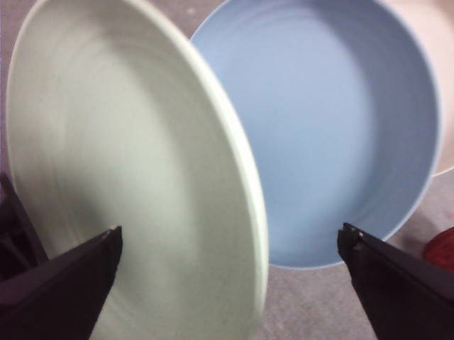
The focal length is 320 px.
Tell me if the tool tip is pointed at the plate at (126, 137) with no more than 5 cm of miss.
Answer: Nope
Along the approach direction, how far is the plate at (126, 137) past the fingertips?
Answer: Roughly 63 mm
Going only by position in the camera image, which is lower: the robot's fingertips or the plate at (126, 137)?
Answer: The robot's fingertips
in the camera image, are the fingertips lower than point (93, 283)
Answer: Nope
